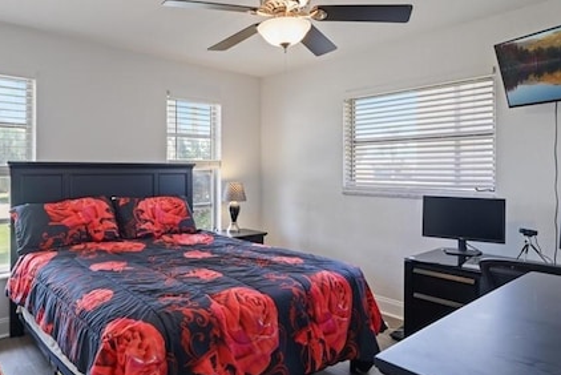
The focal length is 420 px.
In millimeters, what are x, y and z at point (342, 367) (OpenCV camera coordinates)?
(420, 1241, 2952)

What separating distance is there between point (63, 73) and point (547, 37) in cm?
377

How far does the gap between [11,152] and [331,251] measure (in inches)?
126

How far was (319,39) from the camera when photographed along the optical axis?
267cm

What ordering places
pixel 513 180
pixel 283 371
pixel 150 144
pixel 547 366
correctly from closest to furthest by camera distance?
pixel 547 366
pixel 283 371
pixel 513 180
pixel 150 144

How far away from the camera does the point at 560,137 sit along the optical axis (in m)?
3.10

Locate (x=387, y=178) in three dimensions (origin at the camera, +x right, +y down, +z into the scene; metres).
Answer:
(1.03, -0.09, 4.15)

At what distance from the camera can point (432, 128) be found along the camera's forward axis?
3816mm

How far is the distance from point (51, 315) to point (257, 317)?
1.19 meters

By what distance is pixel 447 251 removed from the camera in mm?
3379

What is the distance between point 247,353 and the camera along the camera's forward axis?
205cm

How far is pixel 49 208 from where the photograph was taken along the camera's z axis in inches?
130

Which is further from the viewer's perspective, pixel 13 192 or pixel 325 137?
pixel 325 137

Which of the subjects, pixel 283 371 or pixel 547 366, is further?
pixel 283 371

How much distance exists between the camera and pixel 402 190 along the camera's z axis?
4004 millimetres

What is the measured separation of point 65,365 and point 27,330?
51.7 inches

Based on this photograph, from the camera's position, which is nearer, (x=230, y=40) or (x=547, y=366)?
(x=547, y=366)

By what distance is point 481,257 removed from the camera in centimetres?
324

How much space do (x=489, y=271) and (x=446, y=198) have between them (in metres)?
1.13

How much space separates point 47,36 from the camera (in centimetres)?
356

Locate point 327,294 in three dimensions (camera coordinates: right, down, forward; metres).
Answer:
(0.27, 0.63, 2.50)

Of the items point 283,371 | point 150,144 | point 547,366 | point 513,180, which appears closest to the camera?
point 547,366

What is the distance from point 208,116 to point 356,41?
1917mm
